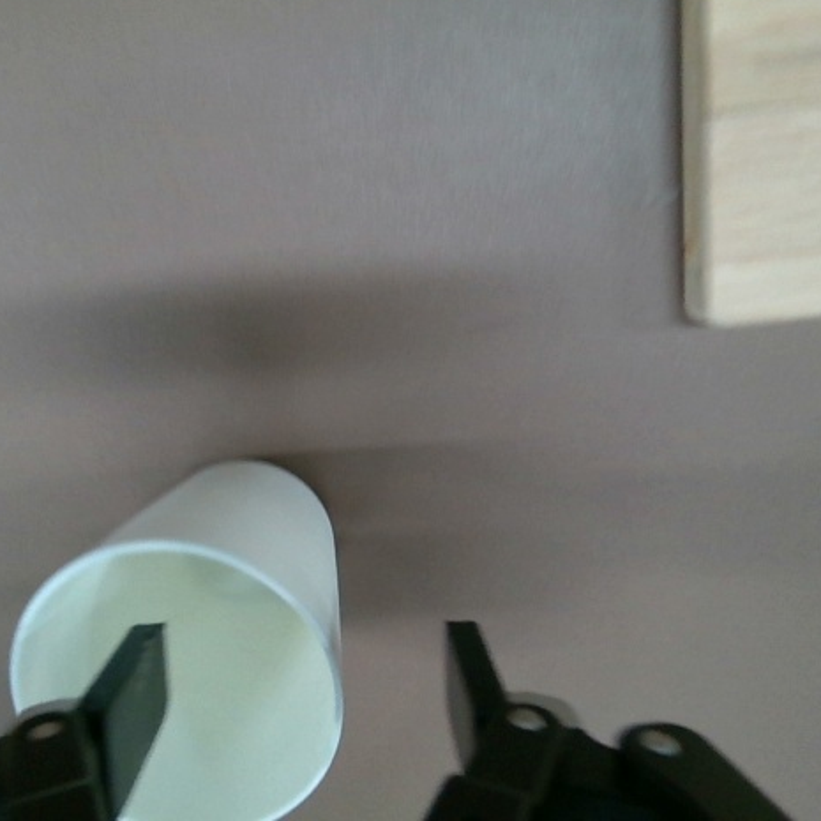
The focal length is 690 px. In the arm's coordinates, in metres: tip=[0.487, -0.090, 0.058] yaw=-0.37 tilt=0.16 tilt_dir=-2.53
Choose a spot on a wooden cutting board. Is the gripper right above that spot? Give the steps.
Wooden cutting board: pixel (795, 57)
Spot straight below the gripper: (332, 534)
Error right in the picture: about 0.120 m
Error up in the picture: about 0.138 m
Picture right, in the arm's axes = (cos(yaw), sin(yaw)) = (cos(-0.37), sin(-0.37)) = (0.932, -0.362)
Picture up, in the arm's axes = (-sin(yaw), cos(yaw)) = (0.362, 0.932)
Move = error right * picture right + error up * picture up = 0.120 * (0.932, -0.362) + 0.138 * (0.362, 0.932) = (0.162, 0.085) m
Target = tip + move = (0.487, -0.090) + (0.162, 0.085) = (0.649, -0.005) m
Distance to move = sqrt(0.162^2 + 0.085^2) = 0.183 m
Lined up (within 0.02 m)? 0.183 >= 0.02, so no
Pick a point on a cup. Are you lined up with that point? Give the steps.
Cup: pixel (237, 618)
Spot straight below the gripper: (332, 534)
Error right in the picture: about -0.029 m
Error up in the picture: about -0.022 m
Picture right, in the arm's axes = (cos(yaw), sin(yaw)) = (cos(-0.37), sin(-0.37)) = (0.932, -0.362)
Picture up, in the arm's axes = (-sin(yaw), cos(yaw)) = (0.362, 0.932)
Move = error right * picture right + error up * picture up = -0.029 * (0.932, -0.362) + (-0.022) * (0.362, 0.932) = (-0.035, -0.010) m
Target = tip + move = (0.487, -0.090) + (-0.035, -0.010) = (0.452, -0.100) m
Distance to move = sqrt((-0.035)^2 + (-0.010)^2) = 0.036 m
Lined up (within 0.02 m)? 0.036 >= 0.02, so no
